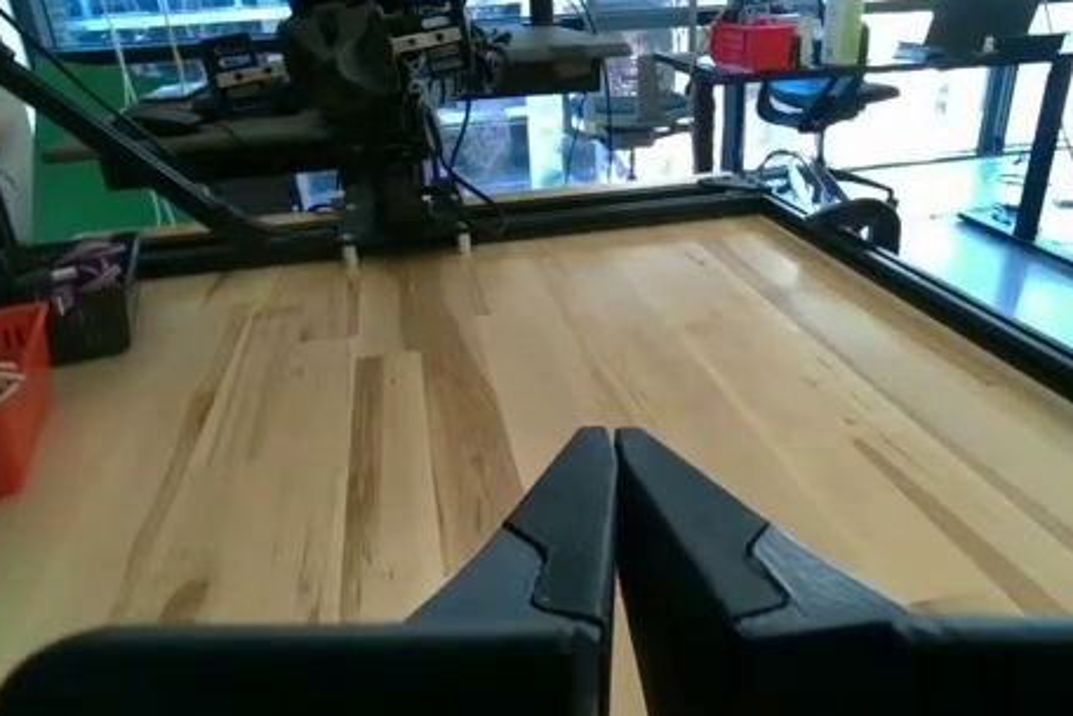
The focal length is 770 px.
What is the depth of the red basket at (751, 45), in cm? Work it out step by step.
True size ~ 26.9 cm
Edges: (711, 47), (794, 47)
Apparent size = 794 - 711 = 83 px
Depth = focal length * true size / apparent size = 770 * 26.9 / 83 = 249.6 cm
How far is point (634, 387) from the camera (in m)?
0.475
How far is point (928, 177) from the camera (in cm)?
382.7
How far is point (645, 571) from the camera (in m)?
0.082
